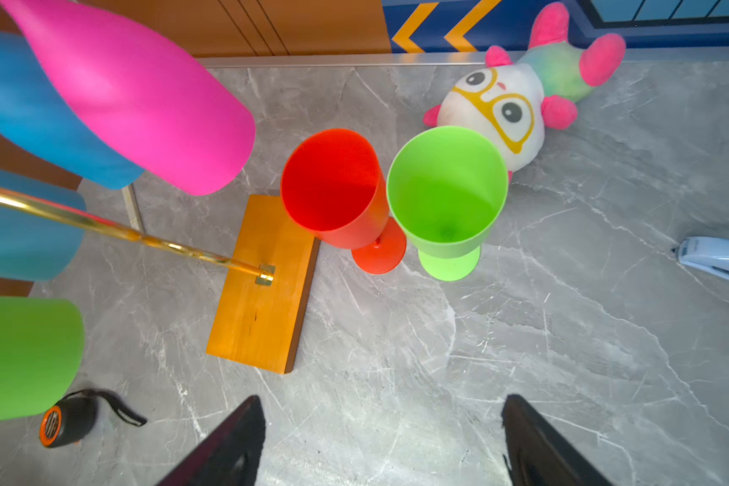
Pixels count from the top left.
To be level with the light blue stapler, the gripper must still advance 0.172 meters.
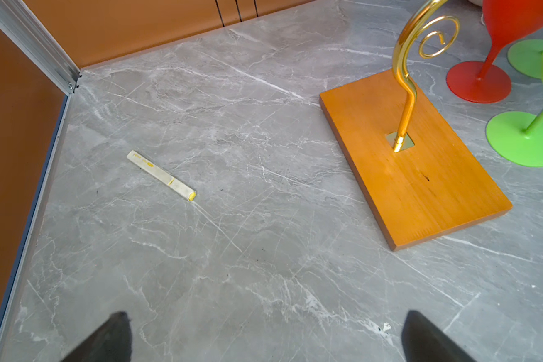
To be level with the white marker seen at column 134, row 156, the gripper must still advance 0.309 meters.
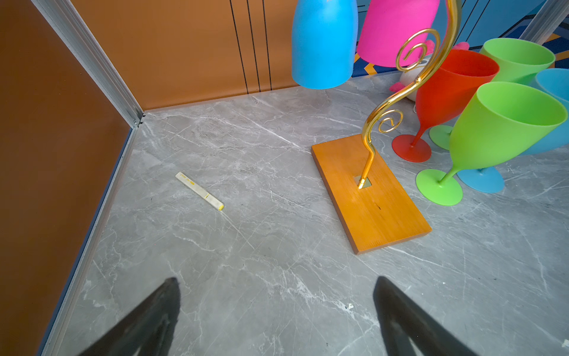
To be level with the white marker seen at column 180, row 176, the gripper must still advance 0.311 meters.
